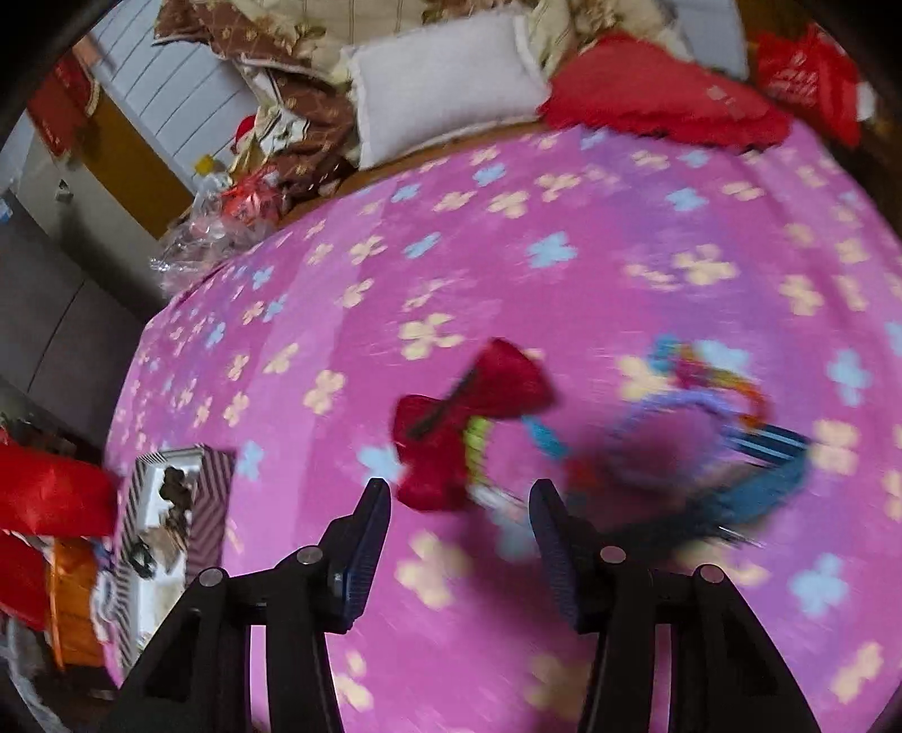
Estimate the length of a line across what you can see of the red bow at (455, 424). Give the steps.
Actual size ~ 10.7 cm
Endpoints: (397, 492), (519, 350)
Size in pixels = sqrt((519 - 397)**2 + (492 - 350)**2) = 187 px
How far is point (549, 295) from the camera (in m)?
0.23
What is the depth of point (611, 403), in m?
0.18
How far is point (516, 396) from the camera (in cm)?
17.2
